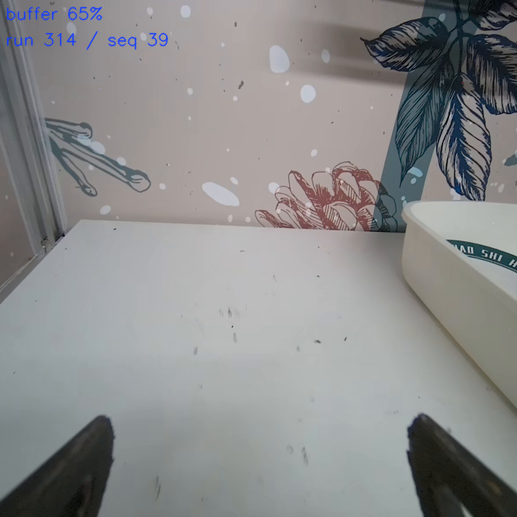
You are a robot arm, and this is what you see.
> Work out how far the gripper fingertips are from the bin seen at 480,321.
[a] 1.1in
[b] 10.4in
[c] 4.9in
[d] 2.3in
[b] 10.4in
